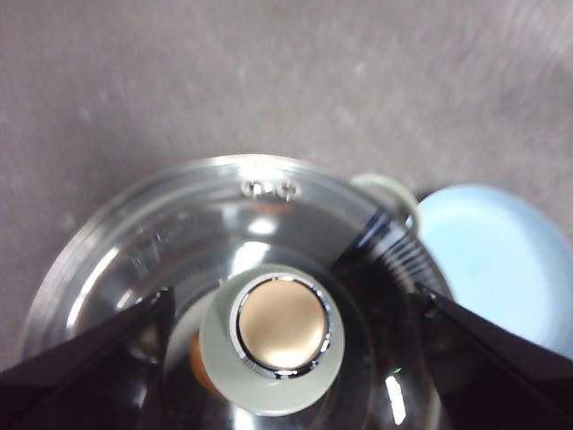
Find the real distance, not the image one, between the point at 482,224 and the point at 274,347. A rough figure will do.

Approx. 354 mm

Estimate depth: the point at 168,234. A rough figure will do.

Approx. 272 mm

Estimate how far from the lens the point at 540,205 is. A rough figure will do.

Approx. 477 mm

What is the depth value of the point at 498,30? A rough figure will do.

Approx. 613 mm

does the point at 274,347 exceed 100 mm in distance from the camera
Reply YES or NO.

YES

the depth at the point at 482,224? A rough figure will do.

Approx. 446 mm

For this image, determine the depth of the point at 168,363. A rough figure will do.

Approx. 286 mm

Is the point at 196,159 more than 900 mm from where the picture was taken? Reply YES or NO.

NO

